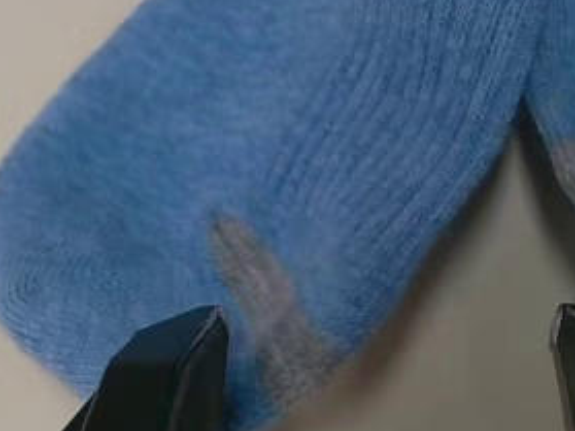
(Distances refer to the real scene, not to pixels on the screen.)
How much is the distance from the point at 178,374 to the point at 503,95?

about 53 mm

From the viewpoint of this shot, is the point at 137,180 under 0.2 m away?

yes

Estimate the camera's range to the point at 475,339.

about 102 mm

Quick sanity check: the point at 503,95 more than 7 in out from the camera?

no

